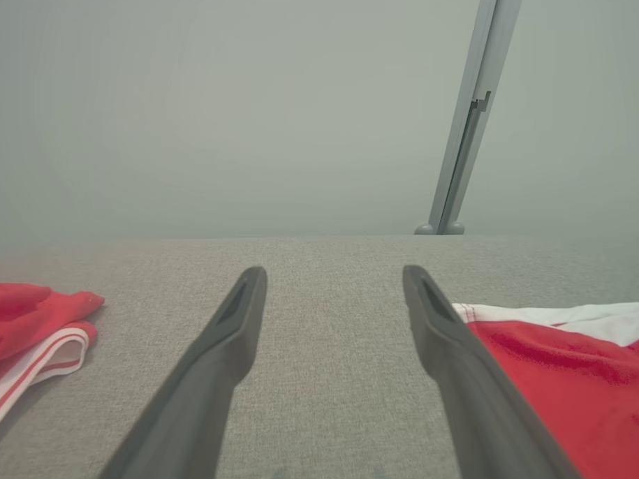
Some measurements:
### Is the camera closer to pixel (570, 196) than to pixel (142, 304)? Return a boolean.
False

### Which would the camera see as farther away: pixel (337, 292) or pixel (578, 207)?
pixel (578, 207)

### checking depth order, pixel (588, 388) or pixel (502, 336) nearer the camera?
pixel (588, 388)

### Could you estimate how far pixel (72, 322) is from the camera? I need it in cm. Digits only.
22.0

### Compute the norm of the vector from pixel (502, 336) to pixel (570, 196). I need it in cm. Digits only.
68.2

